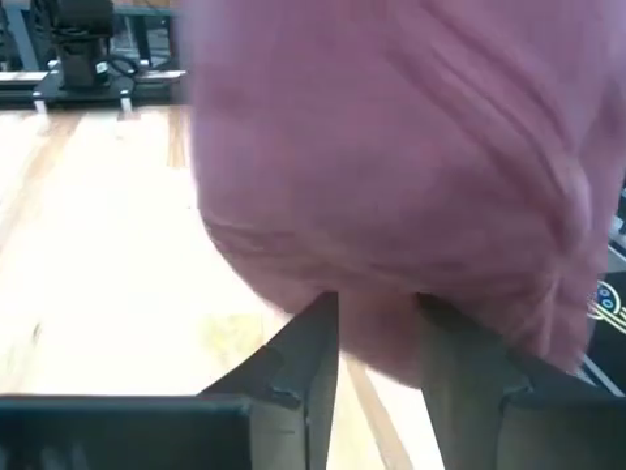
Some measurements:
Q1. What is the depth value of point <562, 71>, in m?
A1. 0.081 m

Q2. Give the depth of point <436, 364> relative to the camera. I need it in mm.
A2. 85 mm

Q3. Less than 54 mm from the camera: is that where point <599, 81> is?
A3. no

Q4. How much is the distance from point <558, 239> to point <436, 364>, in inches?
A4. 1.5 in

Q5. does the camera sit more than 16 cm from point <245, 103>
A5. no

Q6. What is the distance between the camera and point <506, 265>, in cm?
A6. 9.1 cm

